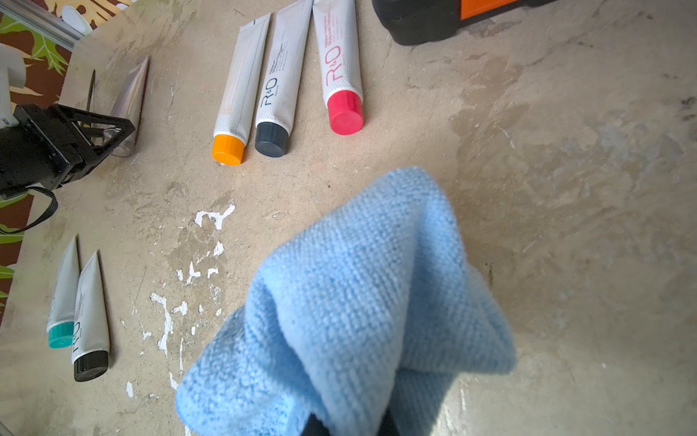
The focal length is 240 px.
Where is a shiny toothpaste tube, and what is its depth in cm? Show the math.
Pixel: (335, 87)
Opposite edges: (320, 68), (359, 65)
Span in pixels = √((359 − 320)² + (68 − 65)²) = 39 px
Real span ≈ 3.2 cm
Distance from the camera = focal length × real span / span in pixels = 240 × 3.2 / 39 = 19.7 cm
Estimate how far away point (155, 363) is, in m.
0.271
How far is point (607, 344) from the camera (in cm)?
12.9
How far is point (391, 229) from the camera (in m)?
0.077
